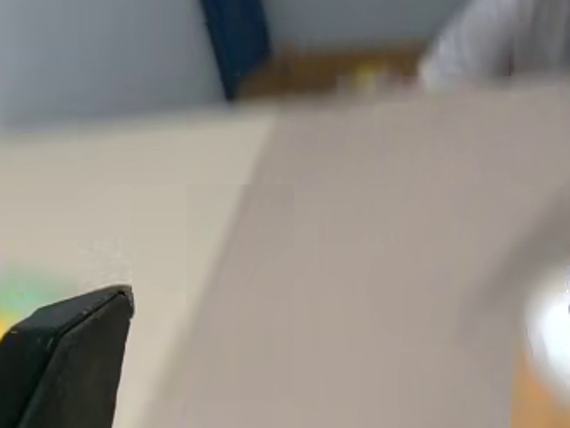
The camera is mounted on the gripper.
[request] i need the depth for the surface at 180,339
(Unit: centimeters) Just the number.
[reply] 47.0
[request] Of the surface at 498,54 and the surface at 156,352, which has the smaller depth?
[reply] surface at 156,352
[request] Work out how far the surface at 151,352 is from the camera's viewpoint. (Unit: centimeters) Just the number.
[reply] 46.4
